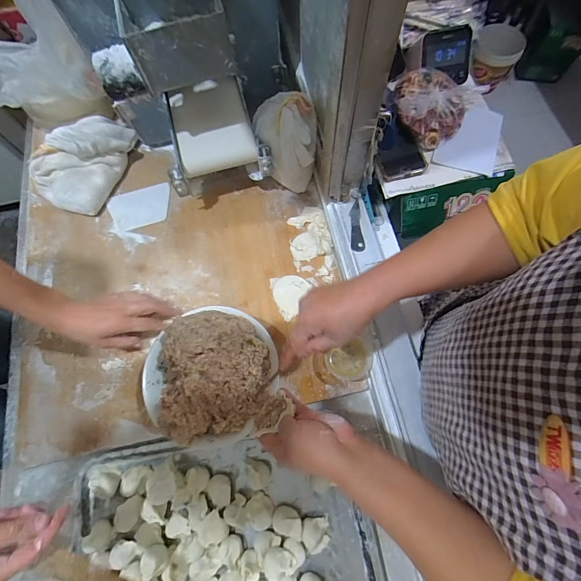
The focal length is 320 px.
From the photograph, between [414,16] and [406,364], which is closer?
[406,364]

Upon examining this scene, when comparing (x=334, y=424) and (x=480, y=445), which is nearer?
(x=480, y=445)

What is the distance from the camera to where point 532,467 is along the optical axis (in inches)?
8.49

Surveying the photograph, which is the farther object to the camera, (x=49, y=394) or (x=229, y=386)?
(x=49, y=394)

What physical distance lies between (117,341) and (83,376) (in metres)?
0.106

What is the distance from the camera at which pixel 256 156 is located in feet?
1.823

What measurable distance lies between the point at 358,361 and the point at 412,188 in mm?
321

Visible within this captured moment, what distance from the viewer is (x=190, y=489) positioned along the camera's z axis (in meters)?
0.472

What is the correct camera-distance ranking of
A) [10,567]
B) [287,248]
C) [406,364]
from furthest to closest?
[287,248] > [406,364] > [10,567]

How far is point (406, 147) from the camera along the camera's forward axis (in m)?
0.607

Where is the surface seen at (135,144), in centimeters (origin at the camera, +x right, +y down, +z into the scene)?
(-32.0, -30.1, 65.6)

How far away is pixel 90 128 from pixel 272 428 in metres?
0.628

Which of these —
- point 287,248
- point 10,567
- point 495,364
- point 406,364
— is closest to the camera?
point 495,364

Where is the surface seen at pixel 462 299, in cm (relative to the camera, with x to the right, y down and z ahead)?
(25.2, 1.4, 46.7)

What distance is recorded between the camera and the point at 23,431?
1.670 feet

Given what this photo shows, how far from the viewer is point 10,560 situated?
1.070ft

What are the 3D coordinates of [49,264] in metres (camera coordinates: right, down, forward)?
(-0.453, -0.050, 0.599)

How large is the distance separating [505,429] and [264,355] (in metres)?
0.301

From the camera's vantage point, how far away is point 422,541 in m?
0.280

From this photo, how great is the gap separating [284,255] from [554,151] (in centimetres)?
193.2

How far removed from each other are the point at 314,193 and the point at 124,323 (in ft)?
1.334

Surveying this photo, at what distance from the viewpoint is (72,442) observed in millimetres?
495

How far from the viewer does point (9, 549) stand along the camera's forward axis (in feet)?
1.097
